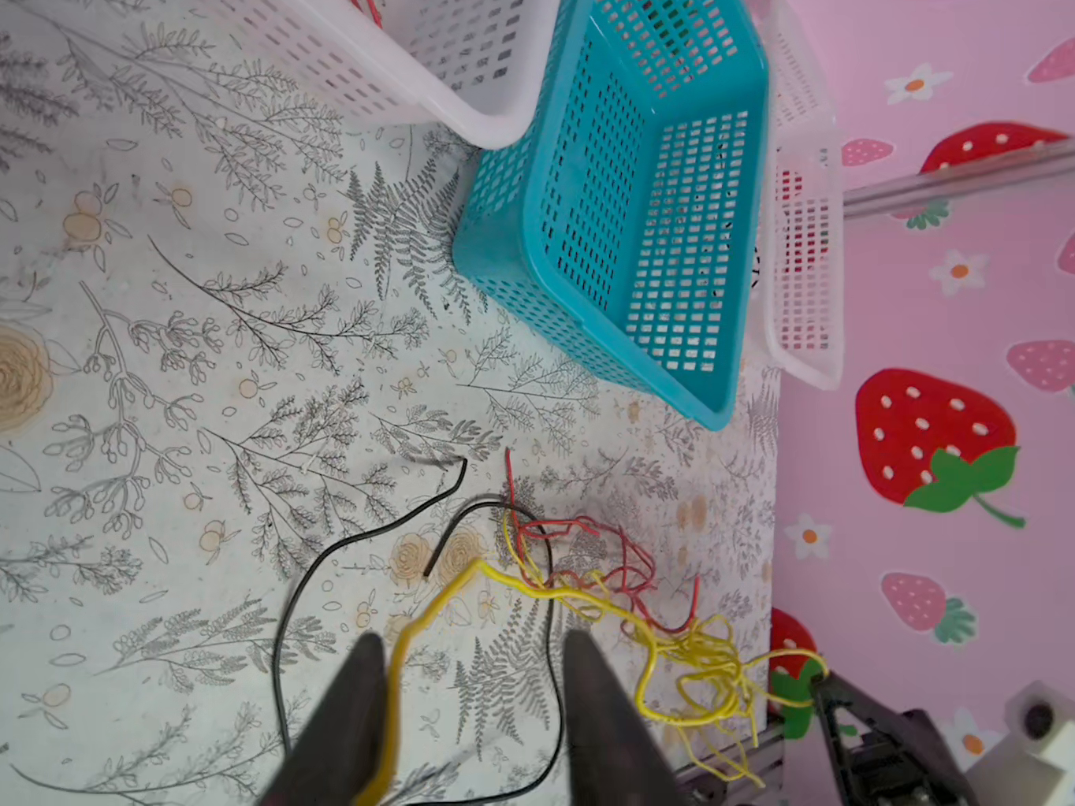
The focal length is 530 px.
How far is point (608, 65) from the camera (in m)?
0.499
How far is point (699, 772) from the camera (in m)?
0.061
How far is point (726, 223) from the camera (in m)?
0.467
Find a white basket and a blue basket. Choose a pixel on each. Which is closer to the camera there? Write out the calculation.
White basket: at (801, 187), depth ≈ 69.2 cm
Blue basket: at (607, 232), depth ≈ 49.0 cm
Compare the depths: 49.0 < 69.2
Answer: blue basket
